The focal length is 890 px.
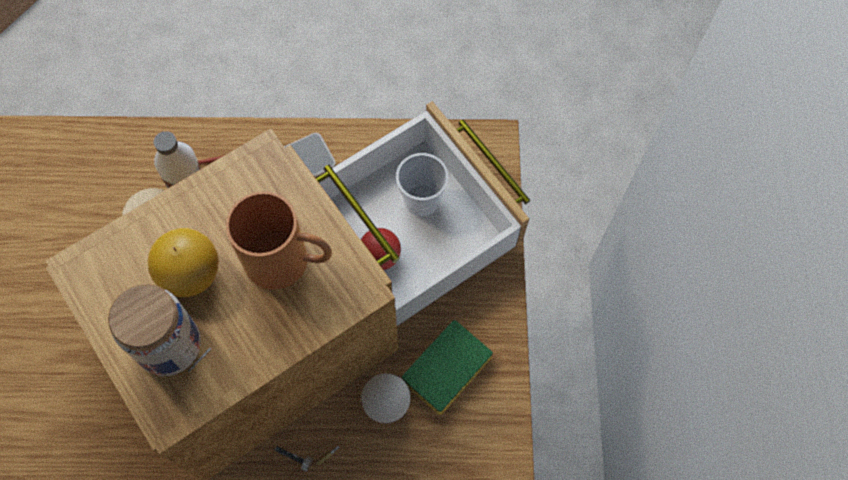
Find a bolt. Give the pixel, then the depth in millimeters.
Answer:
(296, 458), 1213 millimeters

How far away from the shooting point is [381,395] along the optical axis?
3.915 ft

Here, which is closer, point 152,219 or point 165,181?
point 152,219

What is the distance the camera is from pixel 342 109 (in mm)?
2217

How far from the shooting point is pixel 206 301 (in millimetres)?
1068

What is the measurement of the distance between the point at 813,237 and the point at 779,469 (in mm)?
266

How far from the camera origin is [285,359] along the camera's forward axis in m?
1.041

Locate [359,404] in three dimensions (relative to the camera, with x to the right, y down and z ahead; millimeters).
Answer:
(-91, 231, 1255)

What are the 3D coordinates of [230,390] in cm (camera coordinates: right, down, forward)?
(-22.2, 17.3, 102.6)

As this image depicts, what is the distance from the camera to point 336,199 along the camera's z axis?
1.356 m

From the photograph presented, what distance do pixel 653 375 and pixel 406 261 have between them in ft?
1.604

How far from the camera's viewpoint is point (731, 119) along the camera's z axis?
1135 mm

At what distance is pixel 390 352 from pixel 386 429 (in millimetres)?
108

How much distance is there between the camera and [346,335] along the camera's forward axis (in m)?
1.074

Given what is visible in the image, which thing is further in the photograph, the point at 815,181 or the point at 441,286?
the point at 441,286

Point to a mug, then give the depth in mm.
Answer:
(268, 232), 1099 mm

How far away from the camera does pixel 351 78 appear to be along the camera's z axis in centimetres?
225.2

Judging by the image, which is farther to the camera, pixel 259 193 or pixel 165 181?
pixel 165 181

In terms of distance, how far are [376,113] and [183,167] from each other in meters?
1.015
